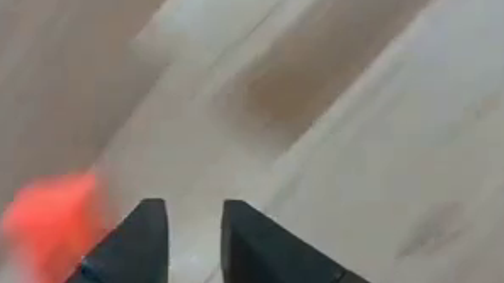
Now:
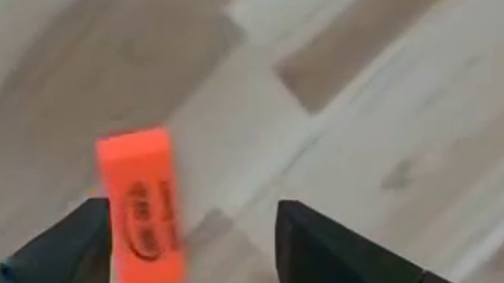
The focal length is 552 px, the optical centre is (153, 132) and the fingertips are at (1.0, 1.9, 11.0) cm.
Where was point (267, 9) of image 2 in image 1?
[209, 10]
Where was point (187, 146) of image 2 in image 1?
[126, 192]
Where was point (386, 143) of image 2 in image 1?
[398, 194]
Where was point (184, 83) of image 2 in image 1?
[112, 117]
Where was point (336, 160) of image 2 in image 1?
[328, 213]
